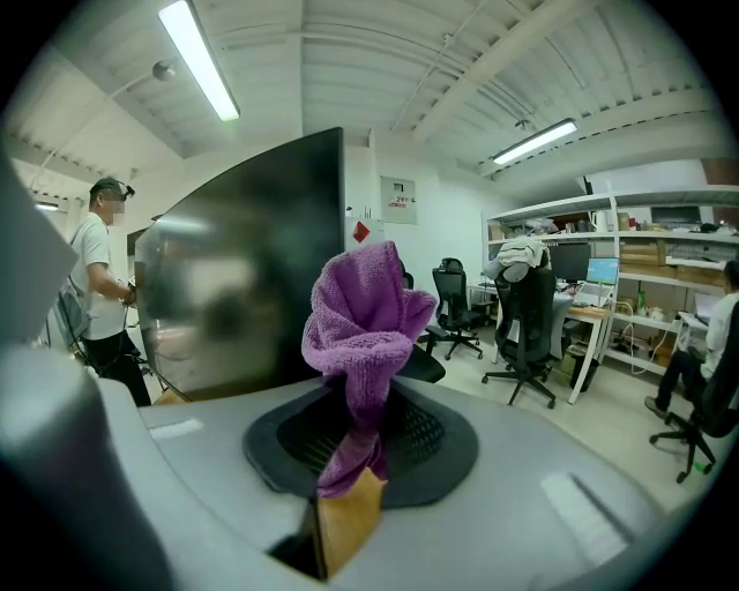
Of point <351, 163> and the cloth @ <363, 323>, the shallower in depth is the cloth @ <363, 323>.
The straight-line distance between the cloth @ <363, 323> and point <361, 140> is 2.66 meters.
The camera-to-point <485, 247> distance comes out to 2.45 meters.
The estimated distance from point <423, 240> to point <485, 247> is 1.28 meters.
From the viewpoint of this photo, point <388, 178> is 1.79 meters away.
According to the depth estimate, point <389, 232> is 1.89 meters from the camera.
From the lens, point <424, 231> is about 2.00 meters away.
